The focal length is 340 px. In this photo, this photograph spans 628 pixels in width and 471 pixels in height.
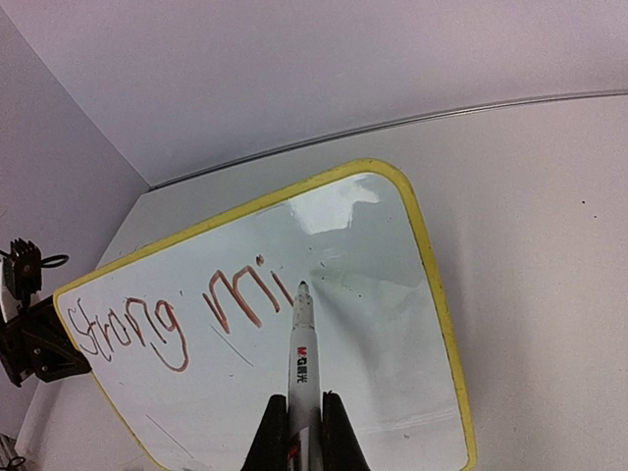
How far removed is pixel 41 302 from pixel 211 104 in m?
0.48

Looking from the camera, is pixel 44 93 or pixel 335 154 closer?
pixel 335 154

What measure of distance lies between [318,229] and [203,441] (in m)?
0.20

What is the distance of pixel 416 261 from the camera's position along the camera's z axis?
14.5cm

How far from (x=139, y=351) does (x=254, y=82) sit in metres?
0.49

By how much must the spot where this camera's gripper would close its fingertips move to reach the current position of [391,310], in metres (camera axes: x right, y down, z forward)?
(0.038, -0.016, 0.061)

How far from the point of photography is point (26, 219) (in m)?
0.57

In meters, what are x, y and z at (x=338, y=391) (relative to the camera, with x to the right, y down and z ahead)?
(0.018, 0.087, 0.177)

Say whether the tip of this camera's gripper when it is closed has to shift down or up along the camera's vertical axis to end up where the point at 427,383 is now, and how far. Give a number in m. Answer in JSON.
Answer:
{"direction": "down", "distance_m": 0.026}

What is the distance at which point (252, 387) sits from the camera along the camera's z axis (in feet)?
0.64

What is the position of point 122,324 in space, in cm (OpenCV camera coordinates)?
(-13.4, 6.3, 21.5)

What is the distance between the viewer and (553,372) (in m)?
0.20

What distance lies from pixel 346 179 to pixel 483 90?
1.488 feet

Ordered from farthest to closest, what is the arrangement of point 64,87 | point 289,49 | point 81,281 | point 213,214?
point 64,87 → point 213,214 → point 289,49 → point 81,281

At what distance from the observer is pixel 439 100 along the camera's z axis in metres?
0.49

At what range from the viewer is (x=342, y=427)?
75 mm

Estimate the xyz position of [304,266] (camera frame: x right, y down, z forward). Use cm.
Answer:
(-0.1, 1.4, 16.1)

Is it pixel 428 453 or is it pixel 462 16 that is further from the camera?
pixel 462 16

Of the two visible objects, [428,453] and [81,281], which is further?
[81,281]

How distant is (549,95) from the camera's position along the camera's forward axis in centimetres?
40.5

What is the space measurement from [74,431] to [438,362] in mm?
551

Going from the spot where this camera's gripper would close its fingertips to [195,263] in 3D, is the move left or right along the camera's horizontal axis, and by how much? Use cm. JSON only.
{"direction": "left", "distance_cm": 6.3}

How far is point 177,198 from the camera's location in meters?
0.70

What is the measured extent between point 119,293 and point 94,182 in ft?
2.24

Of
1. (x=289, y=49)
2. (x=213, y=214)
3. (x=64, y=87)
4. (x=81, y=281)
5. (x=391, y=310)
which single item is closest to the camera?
(x=391, y=310)

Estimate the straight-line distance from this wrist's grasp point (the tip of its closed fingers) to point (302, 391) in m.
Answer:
0.007

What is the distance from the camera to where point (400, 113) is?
1.753 ft
